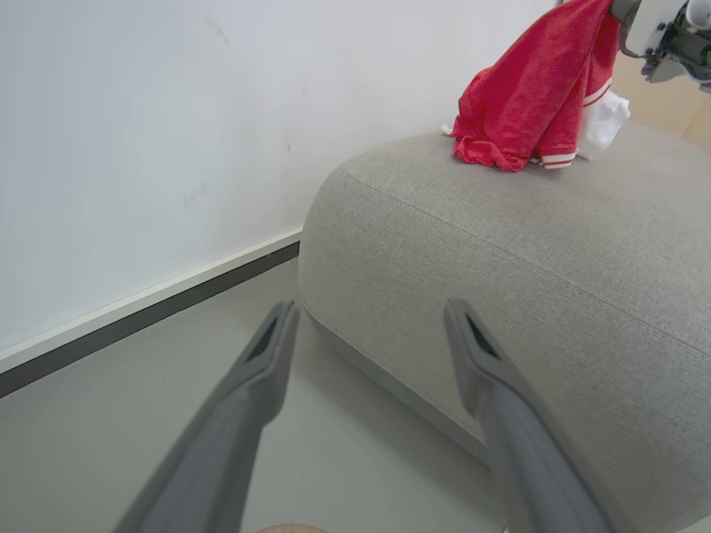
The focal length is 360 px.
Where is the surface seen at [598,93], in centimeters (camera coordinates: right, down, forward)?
(26.7, -19.0, 38.9)

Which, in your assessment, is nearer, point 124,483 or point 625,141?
point 124,483

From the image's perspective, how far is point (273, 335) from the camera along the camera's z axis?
0.299 feet

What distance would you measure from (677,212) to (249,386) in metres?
0.540

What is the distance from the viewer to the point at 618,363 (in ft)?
0.998

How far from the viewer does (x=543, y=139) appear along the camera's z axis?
0.418m

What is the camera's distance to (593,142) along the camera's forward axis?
1.398 ft

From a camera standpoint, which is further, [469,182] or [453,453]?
[453,453]

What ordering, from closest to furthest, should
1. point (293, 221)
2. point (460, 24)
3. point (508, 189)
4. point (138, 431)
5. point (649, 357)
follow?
point (649, 357) < point (508, 189) < point (138, 431) < point (293, 221) < point (460, 24)

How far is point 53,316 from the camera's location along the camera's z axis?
19.61 inches

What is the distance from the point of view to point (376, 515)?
0.434 m

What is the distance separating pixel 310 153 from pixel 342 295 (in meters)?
0.381

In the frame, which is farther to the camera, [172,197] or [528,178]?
[172,197]

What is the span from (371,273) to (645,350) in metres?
0.278

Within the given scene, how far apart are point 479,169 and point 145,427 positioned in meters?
0.558

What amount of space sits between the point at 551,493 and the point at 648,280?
1.171 feet

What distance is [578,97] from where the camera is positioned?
14.91 inches

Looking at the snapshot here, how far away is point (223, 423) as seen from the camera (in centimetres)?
6.7

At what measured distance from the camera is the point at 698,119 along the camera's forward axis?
1235 mm

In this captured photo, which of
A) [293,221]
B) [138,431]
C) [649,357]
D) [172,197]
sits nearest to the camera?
[649,357]

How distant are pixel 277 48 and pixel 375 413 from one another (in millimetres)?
594

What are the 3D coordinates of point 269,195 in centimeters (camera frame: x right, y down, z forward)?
(-16.5, -13.7, 71.0)

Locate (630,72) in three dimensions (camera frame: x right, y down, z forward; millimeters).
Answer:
(1011, -714, 1289)
